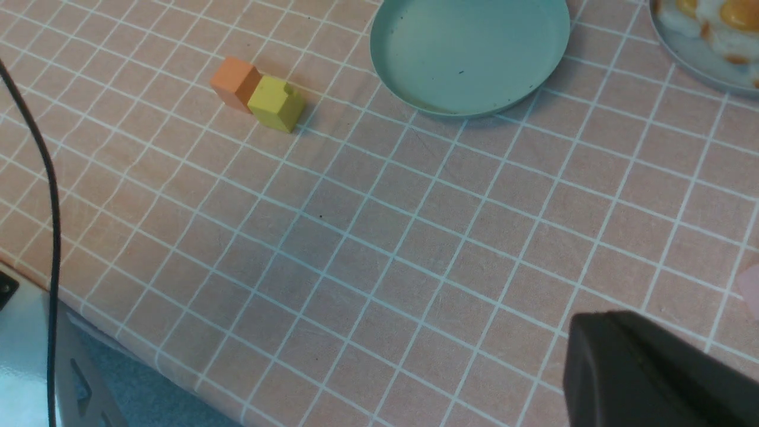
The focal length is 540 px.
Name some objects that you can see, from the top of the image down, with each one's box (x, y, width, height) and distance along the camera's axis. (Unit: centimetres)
1. green plate: [370, 0, 200, 118]; 51.5 cm
2. orange block: [210, 57, 51, 57]; 51.6 cm
3. yellow block: [247, 75, 58, 58]; 49.7 cm

